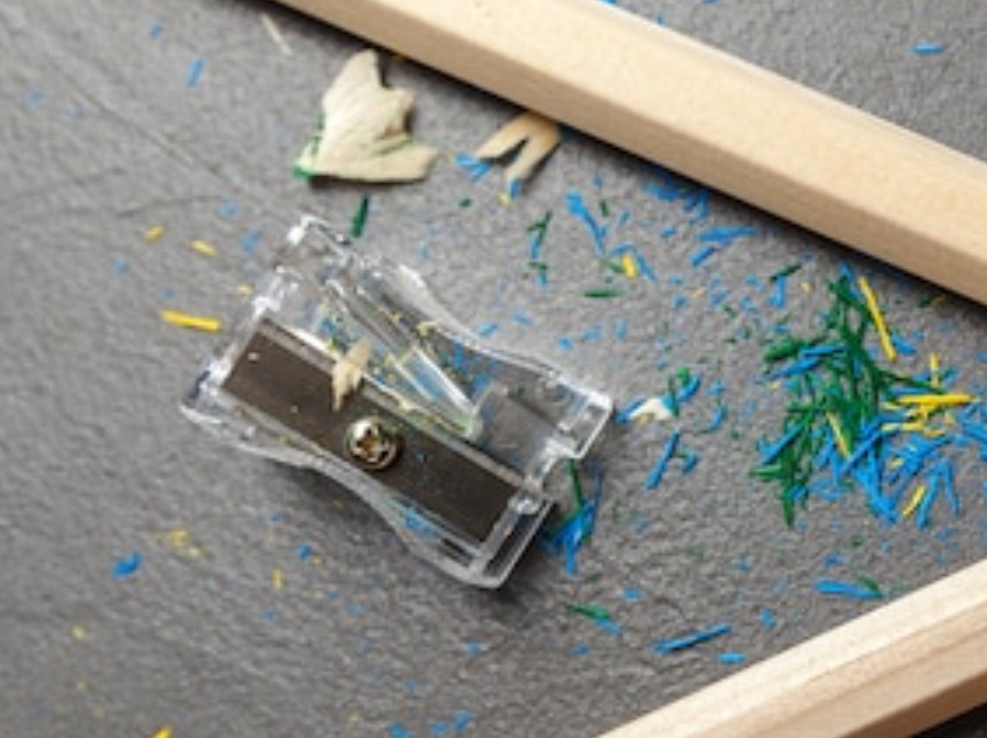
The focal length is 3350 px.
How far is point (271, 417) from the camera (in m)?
0.22
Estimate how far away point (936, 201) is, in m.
0.22
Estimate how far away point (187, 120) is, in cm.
22.9
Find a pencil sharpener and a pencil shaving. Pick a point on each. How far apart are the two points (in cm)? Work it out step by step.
Pencil sharpener: at (397, 403), depth ≈ 22.2 cm
Pencil shaving: at (365, 131), depth ≈ 22.7 cm
Difference across the image ≈ 1.9 cm
Depth difference = 22.7 - 22.2 = 0.5 cm
Distance = sqrt(difference across the image^2 + depth difference^2) = sqrt(1.9^2 + 0.5^2) = 2.0 cm
